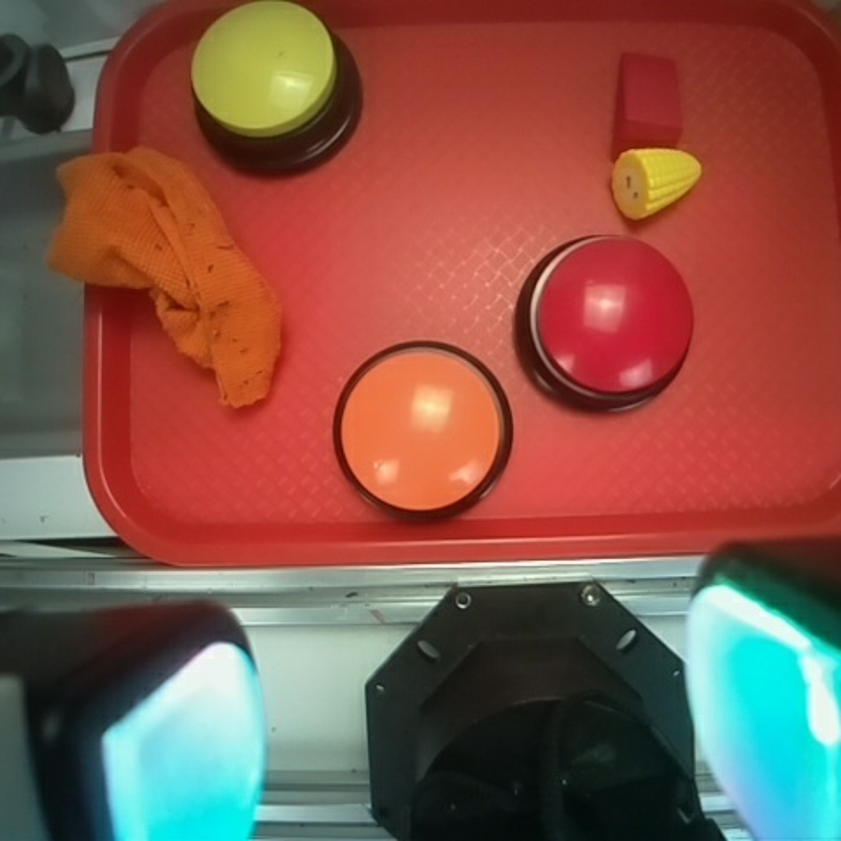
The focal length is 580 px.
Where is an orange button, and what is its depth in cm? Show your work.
Pixel: (423, 430)
Opposite edges: (335, 430), (510, 430)
Apparent size = 510 - 335 = 175 px
Actual size ≈ 7.9 cm
Distance from the camera = focal length * actual size / apparent size = 580 * 7.9 / 175 = 26.2 cm
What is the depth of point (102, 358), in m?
0.275
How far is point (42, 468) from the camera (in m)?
0.284
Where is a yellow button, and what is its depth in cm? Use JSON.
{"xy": [267, 70], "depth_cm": 26.1}
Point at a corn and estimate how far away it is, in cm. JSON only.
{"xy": [654, 179], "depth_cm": 26.3}
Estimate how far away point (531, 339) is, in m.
0.269
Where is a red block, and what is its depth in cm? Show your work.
Pixel: (647, 95)
Opposite edges: (616, 104), (681, 107)
Apparent size = sqrt((681 - 616)^2 + (107 - 104)^2) = 65 px
Actual size ≈ 3.2 cm
Distance from the camera = focal length * actual size / apparent size = 580 * 3.2 / 65 = 28.6 cm
